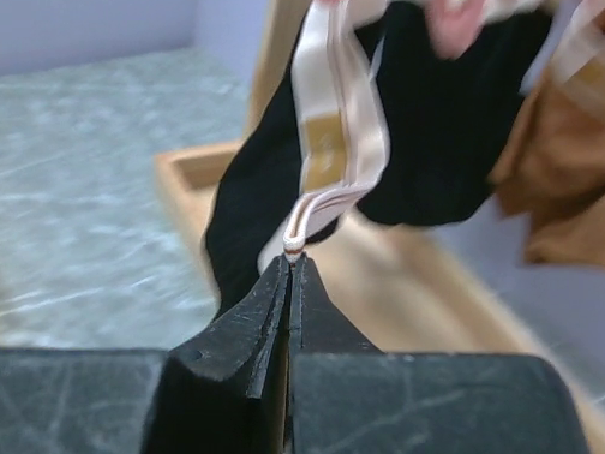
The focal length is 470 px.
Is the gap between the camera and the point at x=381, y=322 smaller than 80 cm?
Yes
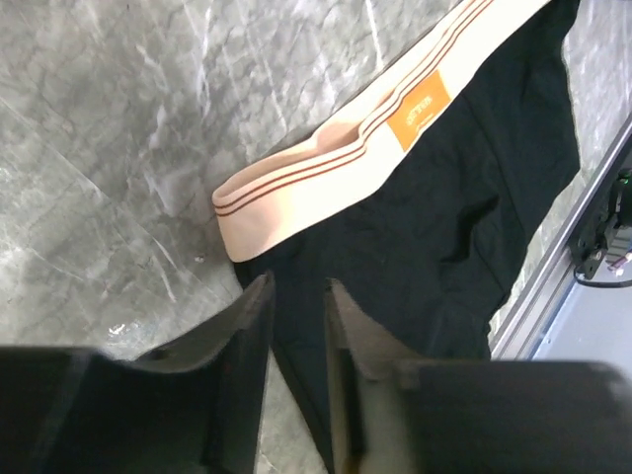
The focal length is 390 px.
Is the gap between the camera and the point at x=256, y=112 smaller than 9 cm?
No
